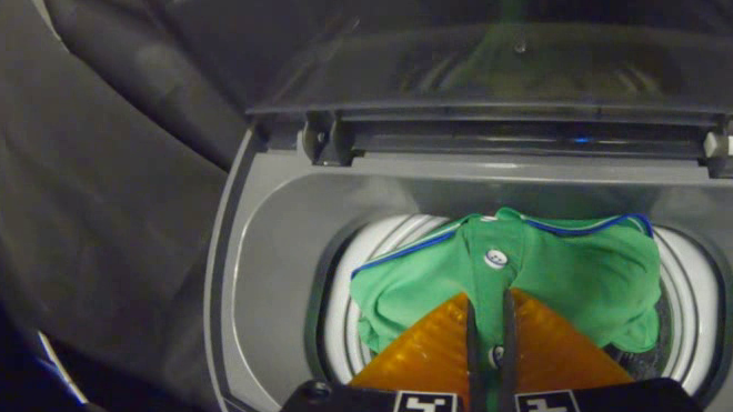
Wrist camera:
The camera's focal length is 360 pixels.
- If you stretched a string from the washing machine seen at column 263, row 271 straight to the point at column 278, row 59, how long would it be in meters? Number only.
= 0.142
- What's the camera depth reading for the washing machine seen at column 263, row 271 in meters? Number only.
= 0.222
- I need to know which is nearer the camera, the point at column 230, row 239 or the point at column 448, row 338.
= point at column 448, row 338
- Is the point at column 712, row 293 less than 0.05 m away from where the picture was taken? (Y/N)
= N.
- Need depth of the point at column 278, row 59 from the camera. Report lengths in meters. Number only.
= 0.165
